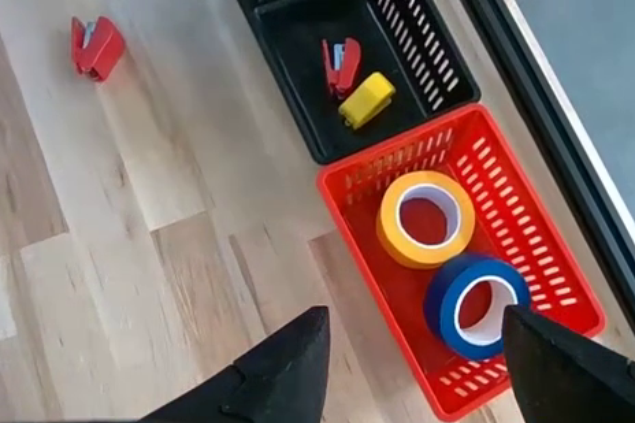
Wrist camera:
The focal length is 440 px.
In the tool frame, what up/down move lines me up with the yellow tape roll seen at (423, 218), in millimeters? down by 34 millimeters
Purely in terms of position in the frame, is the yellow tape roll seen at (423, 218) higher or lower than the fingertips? higher
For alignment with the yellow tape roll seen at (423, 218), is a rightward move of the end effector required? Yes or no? yes
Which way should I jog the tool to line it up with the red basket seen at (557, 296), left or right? right
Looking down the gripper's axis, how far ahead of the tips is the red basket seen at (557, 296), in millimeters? 152 millimeters
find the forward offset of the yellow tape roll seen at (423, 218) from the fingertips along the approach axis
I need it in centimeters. 20 centimeters
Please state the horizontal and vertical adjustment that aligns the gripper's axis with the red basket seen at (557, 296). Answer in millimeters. right by 101 millimeters, down by 71 millimeters
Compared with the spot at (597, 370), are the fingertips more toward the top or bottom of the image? top
